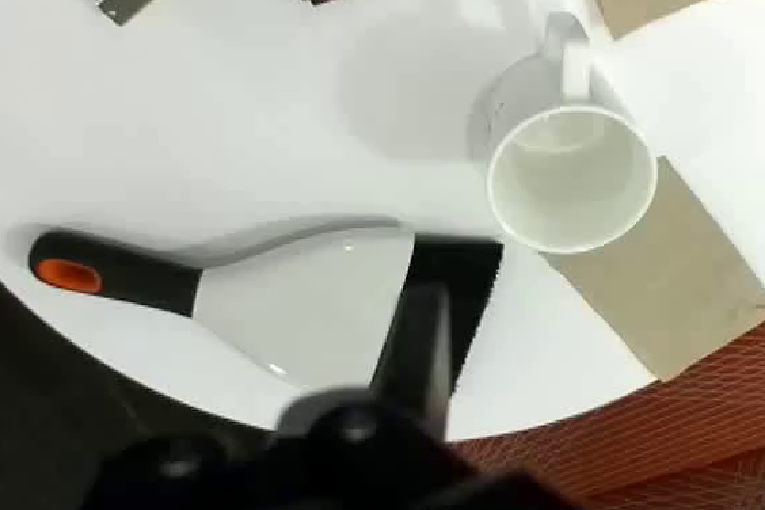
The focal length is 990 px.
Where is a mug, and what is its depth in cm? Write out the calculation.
Position in the image: (571, 181)
Edges: (508, 68), (607, 243)
Size in the image = sqrt((607 - 508)^2 + (243 - 68)^2) = 201 px
Physical size: about 12.0 cm
Distance from the camera = focal length * physical size / size in the image = 990 * 12.0 / 201 = 59.1 cm
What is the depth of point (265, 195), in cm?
62.9
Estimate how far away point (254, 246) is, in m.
0.648
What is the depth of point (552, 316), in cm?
72.8
